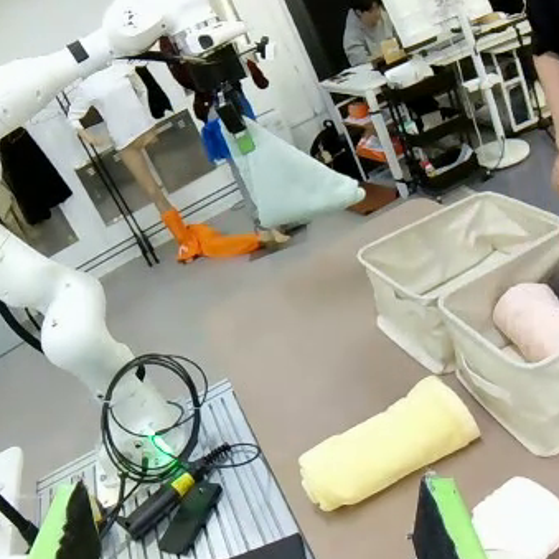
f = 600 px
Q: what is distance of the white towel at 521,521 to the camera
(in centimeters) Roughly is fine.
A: 52
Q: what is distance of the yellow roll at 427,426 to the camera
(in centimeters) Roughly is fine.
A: 69
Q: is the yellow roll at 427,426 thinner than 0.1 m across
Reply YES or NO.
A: YES
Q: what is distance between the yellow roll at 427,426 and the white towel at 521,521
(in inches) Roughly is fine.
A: 8
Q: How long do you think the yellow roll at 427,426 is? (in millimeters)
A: 216
